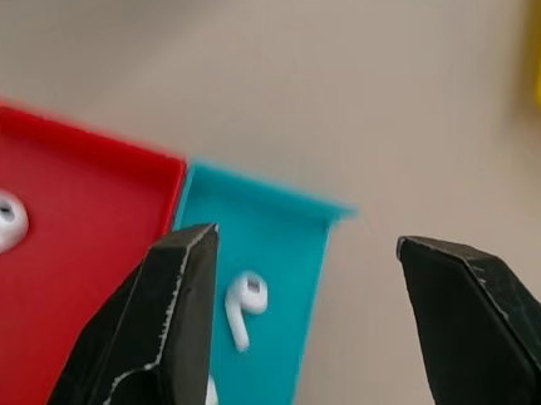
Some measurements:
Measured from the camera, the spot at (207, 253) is 87 mm away.
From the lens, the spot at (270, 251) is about 216 mm away.
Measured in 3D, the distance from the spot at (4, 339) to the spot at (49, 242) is 39 mm.
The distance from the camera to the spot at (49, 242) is 191 mm.
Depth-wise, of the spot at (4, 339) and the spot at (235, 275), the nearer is the spot at (4, 339).
